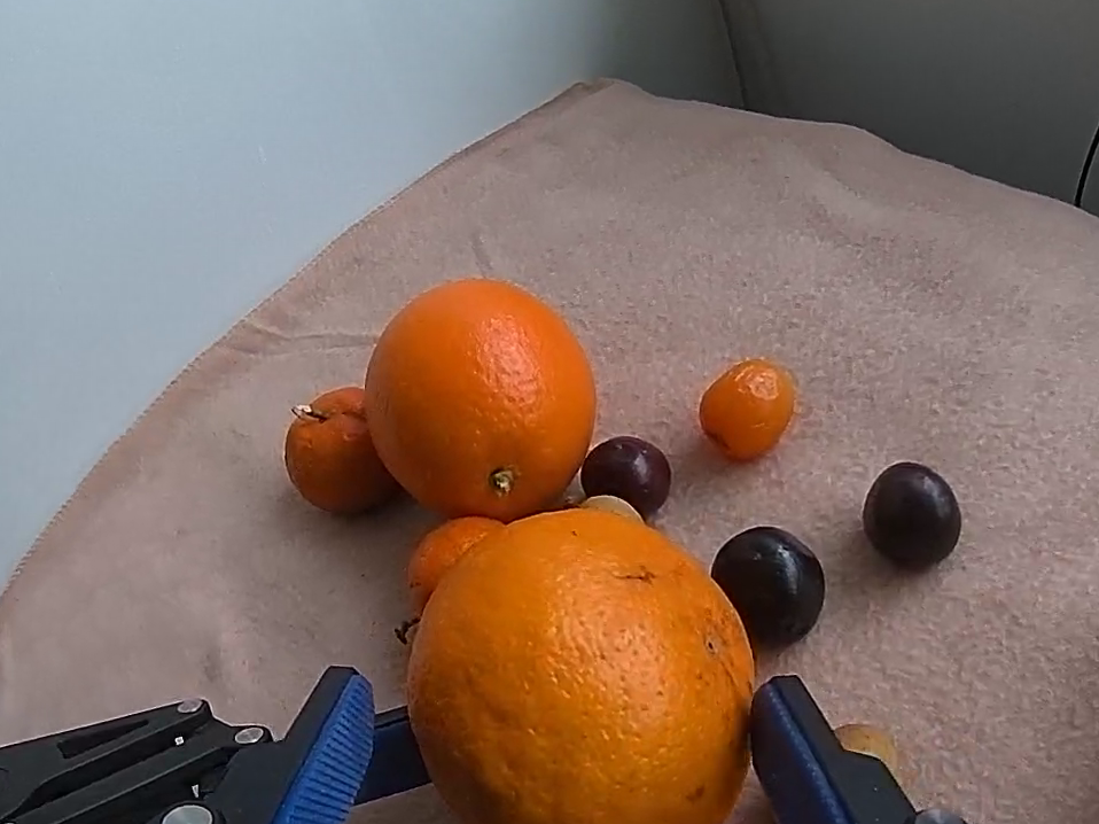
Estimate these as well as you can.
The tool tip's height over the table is 3.6 cm.
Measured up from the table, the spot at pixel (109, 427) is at 1.7 cm.
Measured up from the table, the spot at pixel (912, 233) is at 0.0 cm.
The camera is 15.6 cm above the table.
